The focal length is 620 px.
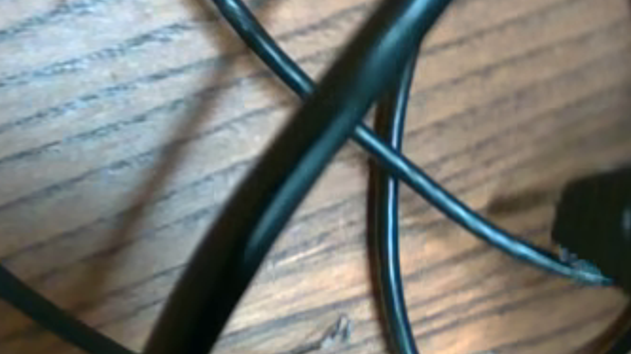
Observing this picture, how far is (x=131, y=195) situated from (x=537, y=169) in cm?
10.2

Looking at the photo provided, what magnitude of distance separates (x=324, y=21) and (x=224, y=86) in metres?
0.03

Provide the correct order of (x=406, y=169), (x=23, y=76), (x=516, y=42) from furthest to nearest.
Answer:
1. (x=516, y=42)
2. (x=406, y=169)
3. (x=23, y=76)

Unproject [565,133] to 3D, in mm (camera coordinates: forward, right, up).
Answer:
(167, 65, 11)

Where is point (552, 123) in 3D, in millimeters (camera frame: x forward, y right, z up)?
(165, 61, 14)

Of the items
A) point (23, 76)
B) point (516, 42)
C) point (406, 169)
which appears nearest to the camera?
point (23, 76)

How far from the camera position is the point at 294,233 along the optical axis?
13.5 centimetres

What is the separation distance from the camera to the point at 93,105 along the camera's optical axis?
120 mm

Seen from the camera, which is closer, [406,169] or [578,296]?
[406,169]

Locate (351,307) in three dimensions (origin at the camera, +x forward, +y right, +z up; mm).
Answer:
(139, 8, -30)

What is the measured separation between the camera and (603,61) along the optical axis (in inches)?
6.83

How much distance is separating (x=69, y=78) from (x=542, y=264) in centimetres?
11.8

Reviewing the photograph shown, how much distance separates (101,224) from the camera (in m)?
0.12

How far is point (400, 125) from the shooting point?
0.470 ft

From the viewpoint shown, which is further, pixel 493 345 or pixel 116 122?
pixel 493 345

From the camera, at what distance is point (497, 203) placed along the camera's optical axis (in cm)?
15.7

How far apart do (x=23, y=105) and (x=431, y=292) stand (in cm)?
9.9

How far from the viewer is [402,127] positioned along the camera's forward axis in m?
0.14

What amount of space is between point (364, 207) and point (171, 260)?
46mm

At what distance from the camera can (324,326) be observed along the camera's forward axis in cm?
13.6

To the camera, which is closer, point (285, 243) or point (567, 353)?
point (285, 243)

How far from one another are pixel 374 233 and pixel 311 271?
1.8 centimetres

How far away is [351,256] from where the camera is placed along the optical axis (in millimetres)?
140
